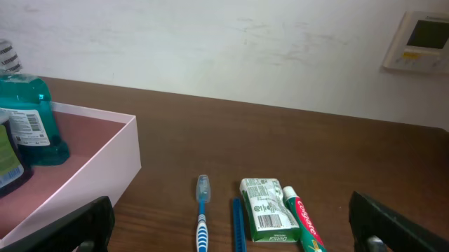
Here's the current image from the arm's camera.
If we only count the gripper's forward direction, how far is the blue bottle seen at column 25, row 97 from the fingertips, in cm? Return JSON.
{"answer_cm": 19.2}
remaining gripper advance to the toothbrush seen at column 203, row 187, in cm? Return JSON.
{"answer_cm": 17.0}
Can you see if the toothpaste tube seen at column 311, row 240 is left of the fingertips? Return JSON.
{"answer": false}
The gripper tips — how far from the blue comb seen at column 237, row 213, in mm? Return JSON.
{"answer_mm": 210}
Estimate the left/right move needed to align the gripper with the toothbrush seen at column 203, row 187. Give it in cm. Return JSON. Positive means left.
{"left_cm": 2.6}
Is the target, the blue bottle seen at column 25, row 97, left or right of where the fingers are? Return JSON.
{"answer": "left"}
